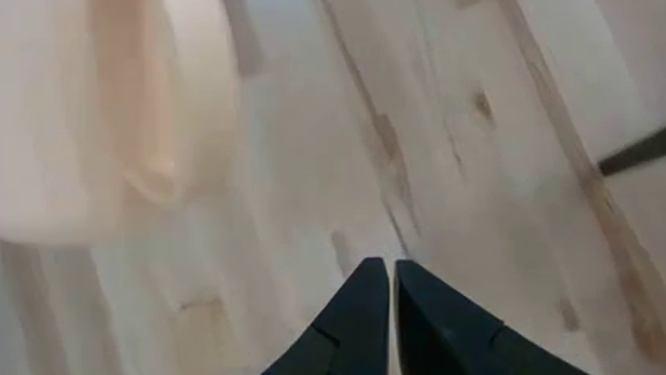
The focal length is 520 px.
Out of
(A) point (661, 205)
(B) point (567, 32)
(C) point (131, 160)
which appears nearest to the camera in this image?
(C) point (131, 160)

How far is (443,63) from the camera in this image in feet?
1.168

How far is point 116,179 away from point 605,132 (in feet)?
0.978

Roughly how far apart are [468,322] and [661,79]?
12.62 inches

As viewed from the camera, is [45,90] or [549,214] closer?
[45,90]

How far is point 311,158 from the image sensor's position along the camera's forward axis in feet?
1.215

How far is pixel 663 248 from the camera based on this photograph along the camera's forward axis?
31.2 centimetres

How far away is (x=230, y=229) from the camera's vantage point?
0.379 m

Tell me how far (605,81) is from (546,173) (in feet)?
0.230

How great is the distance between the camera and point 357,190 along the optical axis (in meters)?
0.360

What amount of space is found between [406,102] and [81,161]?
0.841 feet

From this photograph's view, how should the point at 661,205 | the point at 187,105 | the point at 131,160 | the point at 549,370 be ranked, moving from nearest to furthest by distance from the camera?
the point at 549,370 < the point at 187,105 < the point at 131,160 < the point at 661,205

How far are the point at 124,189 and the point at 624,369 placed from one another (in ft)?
1.008

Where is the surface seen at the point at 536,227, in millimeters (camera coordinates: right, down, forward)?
(130, 26, 330)

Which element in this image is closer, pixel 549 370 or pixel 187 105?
pixel 549 370

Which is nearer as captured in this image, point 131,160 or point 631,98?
point 131,160

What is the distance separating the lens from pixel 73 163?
0.135 metres

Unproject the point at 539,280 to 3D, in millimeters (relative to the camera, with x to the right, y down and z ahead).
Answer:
(131, 59, 327)

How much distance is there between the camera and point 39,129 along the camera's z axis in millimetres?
131

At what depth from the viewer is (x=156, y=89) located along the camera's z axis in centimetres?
13.0

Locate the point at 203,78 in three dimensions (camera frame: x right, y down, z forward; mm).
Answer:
(-26, -22, 107)

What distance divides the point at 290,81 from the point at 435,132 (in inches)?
4.35

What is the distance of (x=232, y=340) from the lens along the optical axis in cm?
36.9
